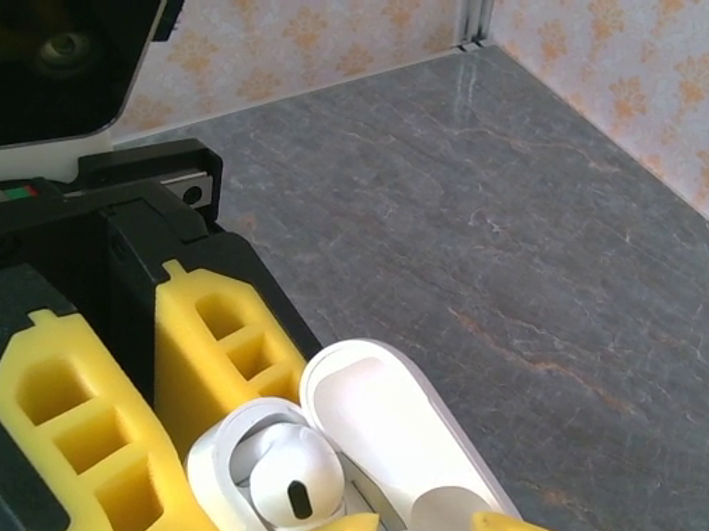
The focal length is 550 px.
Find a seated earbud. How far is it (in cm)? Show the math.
Position in the image: (296, 486)
Opposite edges: (251, 500), (333, 451)
Size in pixels = √((333 - 251)² + (500 - 451)²) = 96 px
Actual size ≈ 1.5 cm
Depth = focal length · actual size / size in pixels = 550 · 1.5 / 96 = 8.6 cm
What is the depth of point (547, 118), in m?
0.676
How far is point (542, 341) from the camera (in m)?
0.483
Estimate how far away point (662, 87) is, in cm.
60.7
